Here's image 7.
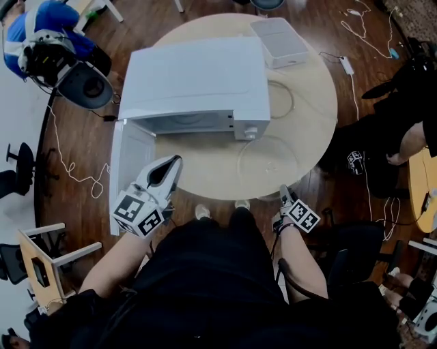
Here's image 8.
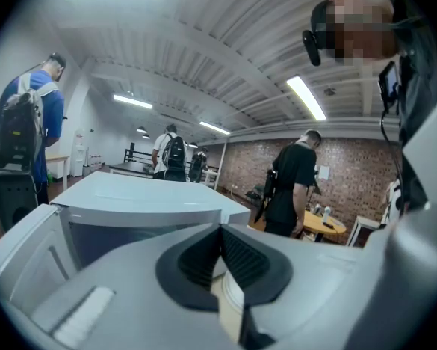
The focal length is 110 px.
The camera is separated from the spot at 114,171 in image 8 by 4.1 feet.
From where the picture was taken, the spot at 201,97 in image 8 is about 8.1 feet away.
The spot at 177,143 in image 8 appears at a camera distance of 4.0 feet.
